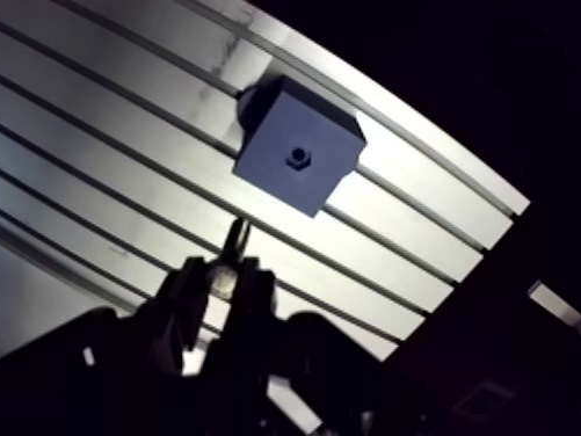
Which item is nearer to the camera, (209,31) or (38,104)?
(209,31)

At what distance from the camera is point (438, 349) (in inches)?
71.56

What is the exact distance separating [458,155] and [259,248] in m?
0.216

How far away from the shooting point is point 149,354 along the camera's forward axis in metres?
0.106

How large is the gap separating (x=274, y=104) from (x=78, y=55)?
20.2 cm

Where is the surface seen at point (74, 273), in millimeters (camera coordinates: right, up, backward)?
(-251, -63, -472)

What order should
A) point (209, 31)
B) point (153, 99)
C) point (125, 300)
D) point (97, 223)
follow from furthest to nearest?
1. point (125, 300)
2. point (97, 223)
3. point (153, 99)
4. point (209, 31)

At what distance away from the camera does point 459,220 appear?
42.8 cm

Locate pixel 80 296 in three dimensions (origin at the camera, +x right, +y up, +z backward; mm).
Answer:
(-240, -88, -462)

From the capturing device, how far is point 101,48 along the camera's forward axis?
35.4 centimetres

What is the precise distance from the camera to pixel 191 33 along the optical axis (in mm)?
350

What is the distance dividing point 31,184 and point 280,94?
0.296 metres

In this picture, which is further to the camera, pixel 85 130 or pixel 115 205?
pixel 115 205

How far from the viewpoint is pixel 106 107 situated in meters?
0.381

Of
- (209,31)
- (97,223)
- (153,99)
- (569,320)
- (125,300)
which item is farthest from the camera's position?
(569,320)

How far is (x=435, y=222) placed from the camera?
43.6cm

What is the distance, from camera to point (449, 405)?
2000 millimetres

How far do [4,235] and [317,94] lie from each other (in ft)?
1.279

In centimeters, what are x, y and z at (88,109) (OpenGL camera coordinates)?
(-19.1, 10.3, -38.2)

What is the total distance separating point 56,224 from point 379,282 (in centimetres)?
35.8

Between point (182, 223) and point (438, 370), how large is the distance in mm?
1788

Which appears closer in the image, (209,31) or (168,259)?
(209,31)

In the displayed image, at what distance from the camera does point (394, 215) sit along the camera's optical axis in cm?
42.7
